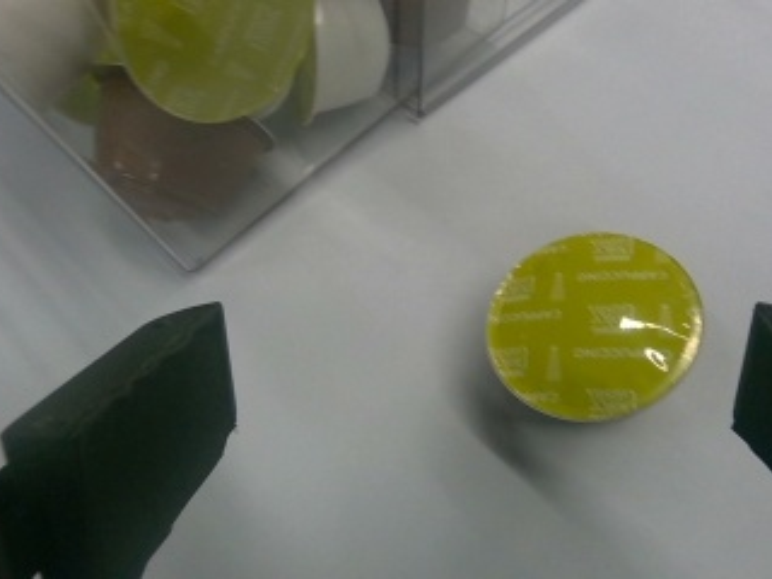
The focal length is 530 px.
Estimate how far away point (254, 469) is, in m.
0.144
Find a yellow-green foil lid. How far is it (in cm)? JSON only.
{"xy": [594, 326], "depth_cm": 12.9}
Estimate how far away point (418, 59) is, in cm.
18.2
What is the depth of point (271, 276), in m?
0.171
